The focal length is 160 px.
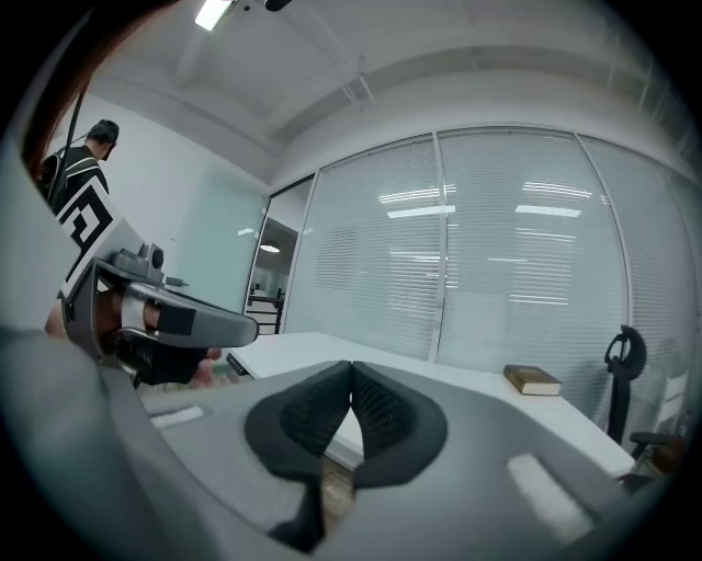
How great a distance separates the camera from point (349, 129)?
4.694ft

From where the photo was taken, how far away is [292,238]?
8.823 ft

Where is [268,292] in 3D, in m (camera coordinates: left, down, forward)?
(1.429, 0.225, 2.608)

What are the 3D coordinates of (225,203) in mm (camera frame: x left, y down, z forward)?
(1453, -863, 1515)

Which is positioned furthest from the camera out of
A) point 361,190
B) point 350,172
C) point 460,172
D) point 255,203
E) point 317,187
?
point 255,203

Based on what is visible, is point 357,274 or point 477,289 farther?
point 357,274

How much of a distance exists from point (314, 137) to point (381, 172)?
144.1 centimetres

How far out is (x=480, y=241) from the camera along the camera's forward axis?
69.2cm

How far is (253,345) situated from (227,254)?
155.0 cm

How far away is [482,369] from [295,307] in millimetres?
1240

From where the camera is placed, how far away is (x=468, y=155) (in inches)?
30.67

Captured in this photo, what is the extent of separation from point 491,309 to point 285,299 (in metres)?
1.379

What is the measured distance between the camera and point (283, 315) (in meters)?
1.299

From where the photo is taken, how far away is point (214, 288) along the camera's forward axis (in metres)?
1.486

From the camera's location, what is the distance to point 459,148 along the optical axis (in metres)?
0.819

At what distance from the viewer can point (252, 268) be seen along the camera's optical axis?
1.843 metres

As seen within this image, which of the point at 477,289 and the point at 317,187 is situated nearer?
the point at 477,289
